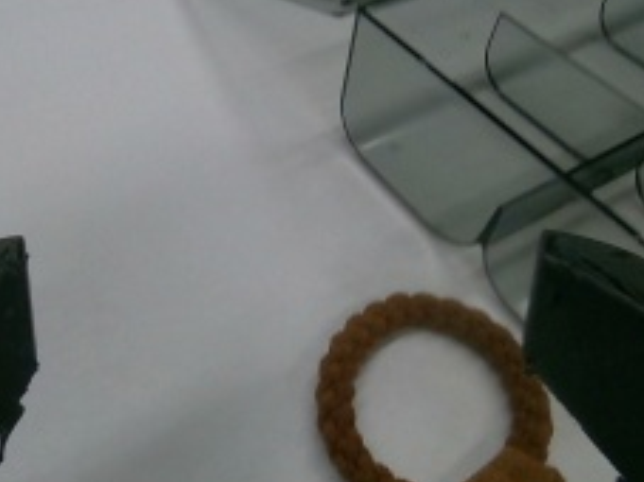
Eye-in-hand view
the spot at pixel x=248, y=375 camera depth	14.3 cm
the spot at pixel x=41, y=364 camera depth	13.5 cm
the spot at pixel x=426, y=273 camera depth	17.0 cm
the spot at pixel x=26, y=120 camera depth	18.1 cm
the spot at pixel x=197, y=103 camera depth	19.7 cm
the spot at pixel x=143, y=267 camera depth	15.6 cm
